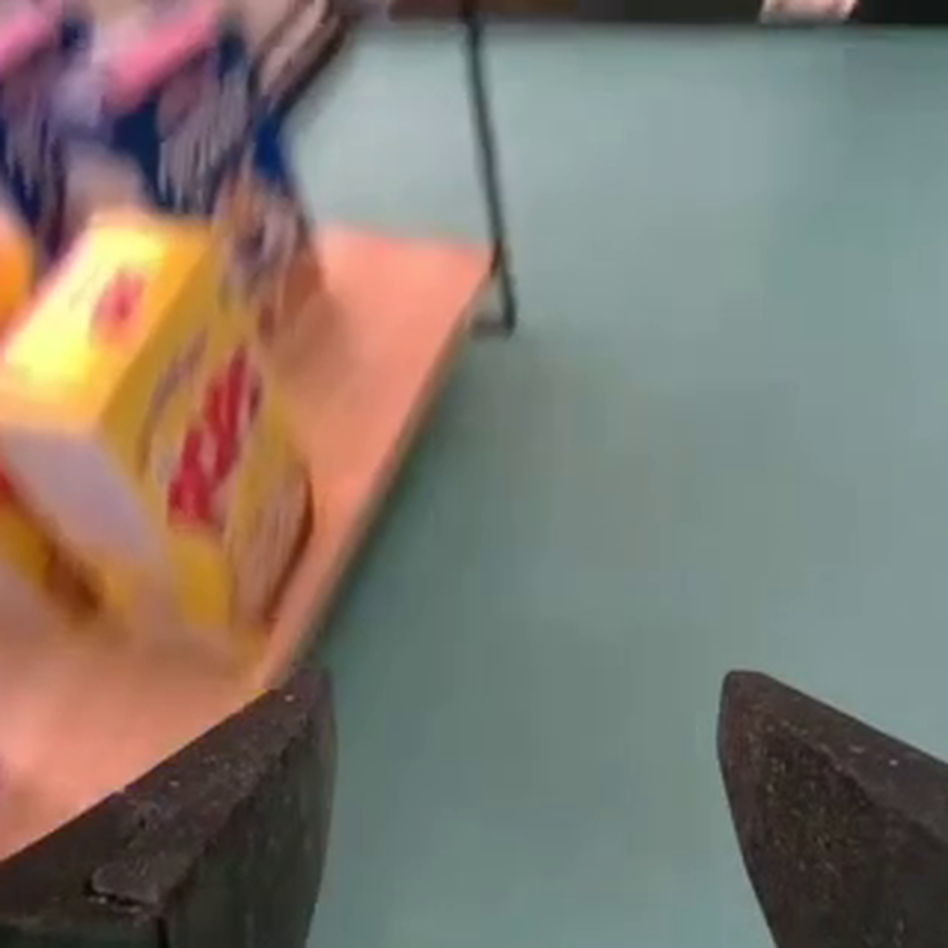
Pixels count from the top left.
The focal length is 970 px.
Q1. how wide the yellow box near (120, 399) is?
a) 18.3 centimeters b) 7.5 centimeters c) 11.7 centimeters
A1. b

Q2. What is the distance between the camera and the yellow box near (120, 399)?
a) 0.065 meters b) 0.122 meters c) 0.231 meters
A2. c

